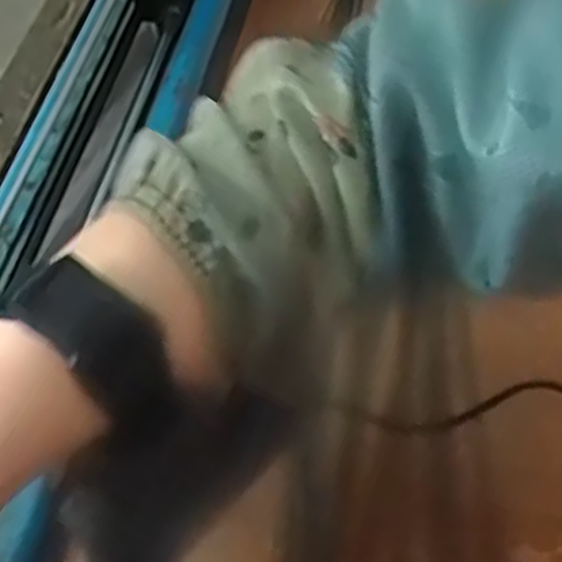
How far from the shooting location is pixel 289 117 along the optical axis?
0.269 m

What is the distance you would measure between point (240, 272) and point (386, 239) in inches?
1.92

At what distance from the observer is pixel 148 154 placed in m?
0.280

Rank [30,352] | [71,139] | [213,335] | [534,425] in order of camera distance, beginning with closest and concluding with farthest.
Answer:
1. [30,352]
2. [213,335]
3. [534,425]
4. [71,139]

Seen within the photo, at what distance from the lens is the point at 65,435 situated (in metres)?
0.242

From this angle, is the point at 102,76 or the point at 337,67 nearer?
the point at 337,67

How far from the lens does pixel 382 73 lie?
268mm

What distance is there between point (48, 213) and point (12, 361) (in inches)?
9.14

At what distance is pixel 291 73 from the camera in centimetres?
27.7

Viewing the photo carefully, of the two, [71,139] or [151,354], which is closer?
[151,354]

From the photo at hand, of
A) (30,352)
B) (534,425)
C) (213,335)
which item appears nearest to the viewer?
(30,352)

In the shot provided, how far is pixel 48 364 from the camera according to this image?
241 mm

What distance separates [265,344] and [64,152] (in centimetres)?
24.9

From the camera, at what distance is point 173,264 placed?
10.21 inches

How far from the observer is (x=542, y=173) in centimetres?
24.3

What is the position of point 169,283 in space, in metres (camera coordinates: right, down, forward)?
(-0.032, 0.000, 0.260)

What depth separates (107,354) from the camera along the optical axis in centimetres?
25.6

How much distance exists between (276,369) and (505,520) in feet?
0.665

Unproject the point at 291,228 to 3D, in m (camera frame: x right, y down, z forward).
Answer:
(0.003, -0.015, 0.265)

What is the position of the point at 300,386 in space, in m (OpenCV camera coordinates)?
(0.006, 0.032, 0.279)

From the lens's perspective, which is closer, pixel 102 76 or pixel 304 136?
pixel 304 136

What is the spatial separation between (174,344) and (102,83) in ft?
1.022
